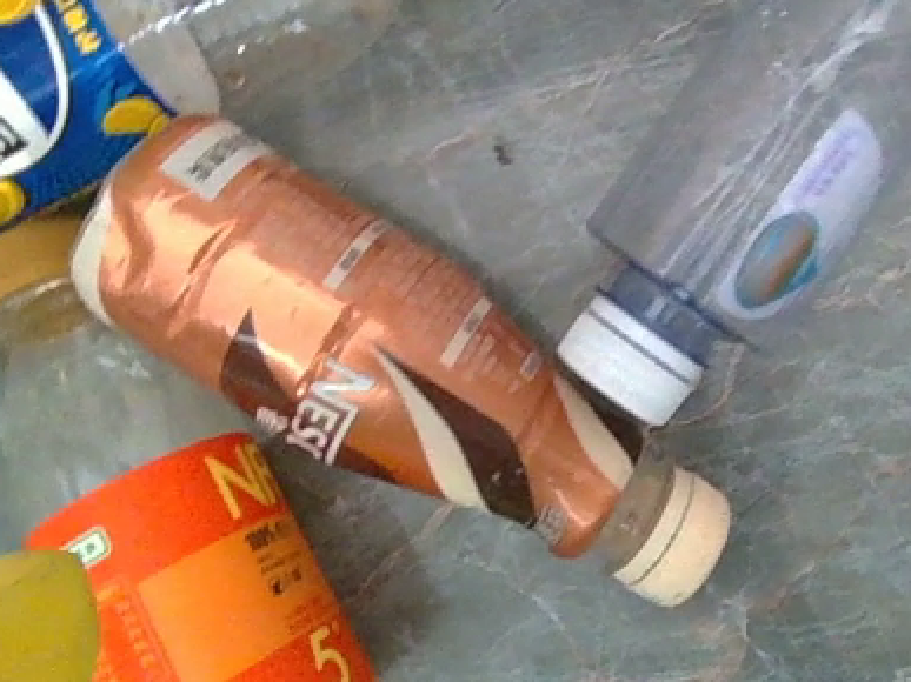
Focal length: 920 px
If the photo is trimmed a little at a time from the top, which of the white cap at (610,346) or the orange-label bottle at (234,671) gets cut off first?
=> the white cap
Scanning the photo from the right edge inward, does the white cap at (610,346) show up later than the blue label at (3,104)?
=> no
Rotate this picture by 180°. Which side is the orange-label bottle at (234,671) on relative to the white cap at (610,346), right or left?
=> right
Assuming the lens faces north, is the orange-label bottle at (234,671) east or west of the blue label at (3,104)?
=> east
If the picture loses rows of pixels from its top, does the white cap at (610,346) outlast the blue label at (3,104)?
=> yes
